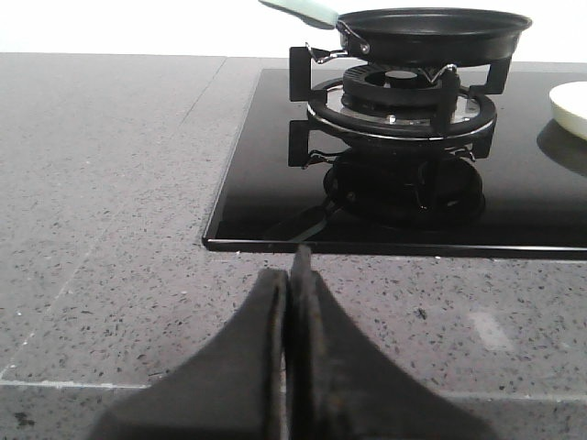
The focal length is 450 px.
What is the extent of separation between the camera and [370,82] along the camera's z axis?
412mm

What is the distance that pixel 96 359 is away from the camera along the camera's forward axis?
0.585 feet

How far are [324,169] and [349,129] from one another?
77 mm

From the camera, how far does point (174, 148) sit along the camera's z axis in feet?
1.218

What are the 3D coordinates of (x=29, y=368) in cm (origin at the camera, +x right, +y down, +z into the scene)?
(-10.2, 6.5, 17.4)

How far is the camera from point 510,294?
21.5 cm

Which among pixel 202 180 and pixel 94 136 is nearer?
pixel 202 180

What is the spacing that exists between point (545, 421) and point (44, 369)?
0.186m

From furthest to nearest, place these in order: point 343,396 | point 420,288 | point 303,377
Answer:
point 420,288 → point 303,377 → point 343,396

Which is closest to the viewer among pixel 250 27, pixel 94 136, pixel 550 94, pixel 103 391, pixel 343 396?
pixel 343 396

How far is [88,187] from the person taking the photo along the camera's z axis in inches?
12.09

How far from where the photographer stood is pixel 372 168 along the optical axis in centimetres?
32.9

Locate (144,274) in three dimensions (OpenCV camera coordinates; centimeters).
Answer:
(-7.5, 3.7, 22.5)

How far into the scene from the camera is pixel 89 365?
176 mm

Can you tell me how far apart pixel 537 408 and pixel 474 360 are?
0.084ft

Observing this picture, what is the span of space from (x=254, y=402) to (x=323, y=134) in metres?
0.343

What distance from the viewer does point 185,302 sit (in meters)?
0.207

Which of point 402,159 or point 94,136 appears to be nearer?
point 402,159

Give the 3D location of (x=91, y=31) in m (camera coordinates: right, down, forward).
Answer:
(-0.304, -0.252, 0.679)

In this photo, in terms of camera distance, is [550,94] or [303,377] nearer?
[303,377]

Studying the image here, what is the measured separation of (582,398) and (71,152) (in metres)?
0.360

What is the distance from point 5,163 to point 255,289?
1.024 ft

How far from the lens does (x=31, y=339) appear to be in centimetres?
18.7
